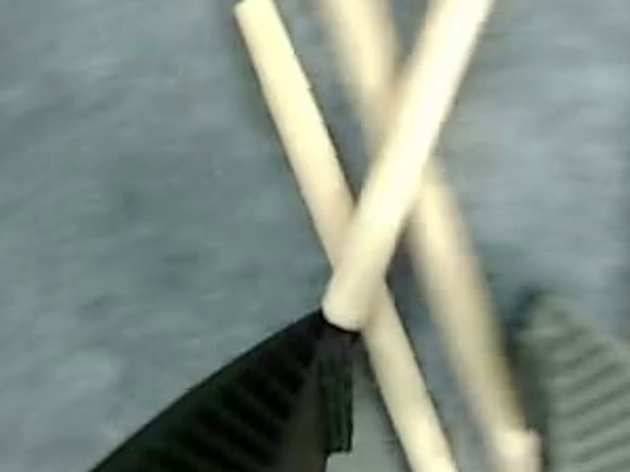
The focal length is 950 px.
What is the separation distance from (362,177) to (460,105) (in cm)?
1.7

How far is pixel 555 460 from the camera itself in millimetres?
96

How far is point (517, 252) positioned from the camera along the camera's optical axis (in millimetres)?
133

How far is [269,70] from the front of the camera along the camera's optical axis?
0.416ft

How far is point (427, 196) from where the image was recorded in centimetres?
12.9

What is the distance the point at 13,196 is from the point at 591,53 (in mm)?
83

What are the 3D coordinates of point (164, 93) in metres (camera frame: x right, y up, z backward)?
(-0.021, 0.020, -0.131)

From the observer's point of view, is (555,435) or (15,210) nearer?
(555,435)

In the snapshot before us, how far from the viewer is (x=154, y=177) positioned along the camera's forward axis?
0.136 meters

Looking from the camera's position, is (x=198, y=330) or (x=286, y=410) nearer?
(x=286, y=410)

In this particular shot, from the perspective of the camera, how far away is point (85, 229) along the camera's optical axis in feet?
0.459

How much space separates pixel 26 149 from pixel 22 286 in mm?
21

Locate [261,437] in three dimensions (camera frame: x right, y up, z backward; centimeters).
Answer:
(-0.6, -2.2, -10.7)

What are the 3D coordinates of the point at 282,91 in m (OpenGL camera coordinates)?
(-0.004, 0.020, -0.128)

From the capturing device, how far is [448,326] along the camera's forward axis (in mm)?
134

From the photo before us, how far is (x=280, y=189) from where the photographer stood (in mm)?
134

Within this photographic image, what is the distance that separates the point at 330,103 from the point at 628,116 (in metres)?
0.040

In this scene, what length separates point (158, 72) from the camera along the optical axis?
0.130 metres

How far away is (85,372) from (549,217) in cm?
7.3
